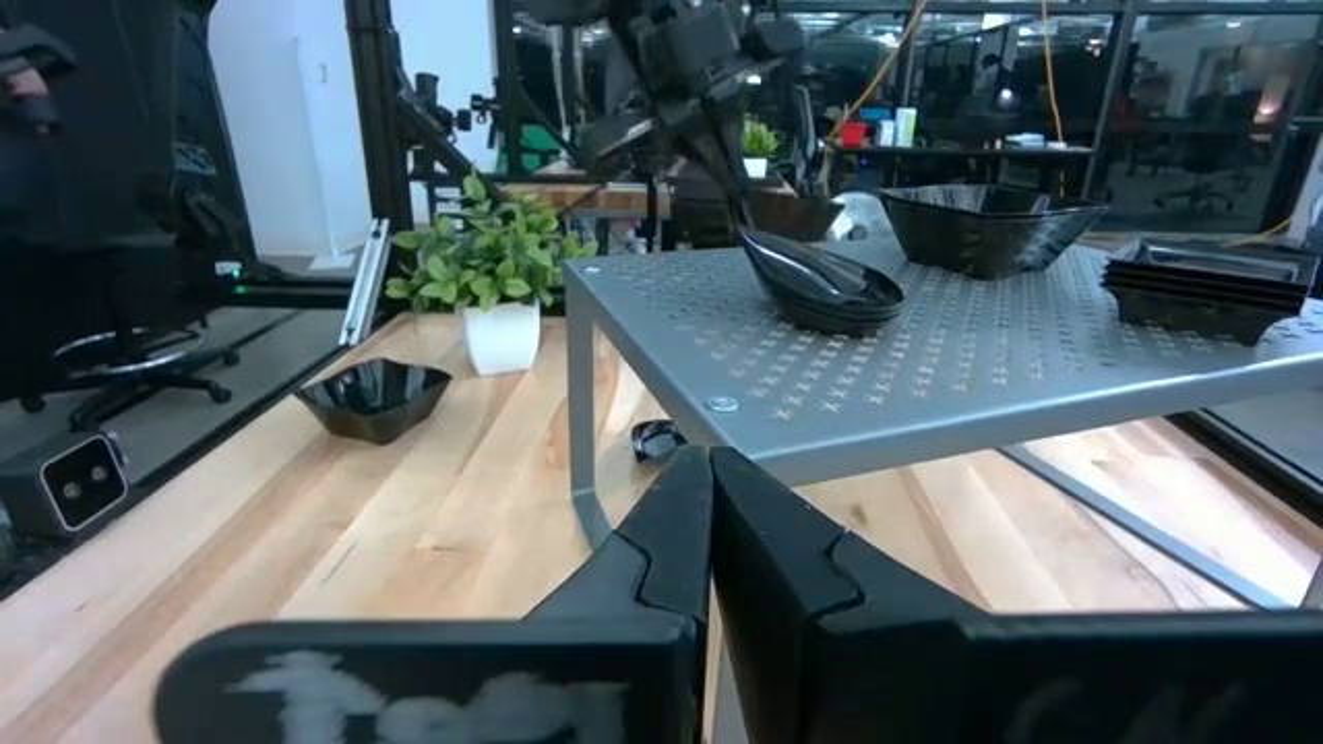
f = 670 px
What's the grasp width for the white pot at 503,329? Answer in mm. 62mm
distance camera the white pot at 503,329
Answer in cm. 58.1cm
